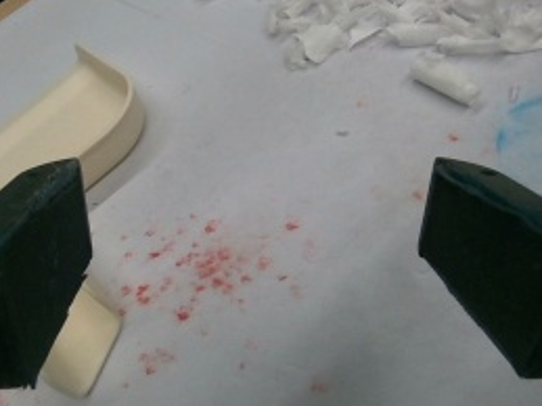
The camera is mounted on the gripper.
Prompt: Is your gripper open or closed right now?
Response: Open

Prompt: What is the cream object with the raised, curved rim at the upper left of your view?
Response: Looks like a dustpan

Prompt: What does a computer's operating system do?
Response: It manages the computer's hardware and lets other programs run on it.

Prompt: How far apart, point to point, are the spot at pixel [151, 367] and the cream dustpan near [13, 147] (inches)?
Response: Just about 6.4 inches.

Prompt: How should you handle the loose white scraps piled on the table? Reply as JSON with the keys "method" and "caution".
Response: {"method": "sweep or push them together slowly along the table", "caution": "avoid fast motions that could scatter the light pieces"}

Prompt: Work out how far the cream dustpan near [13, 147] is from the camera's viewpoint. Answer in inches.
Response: The camera is 9.5 inches from the cream dustpan near [13, 147].

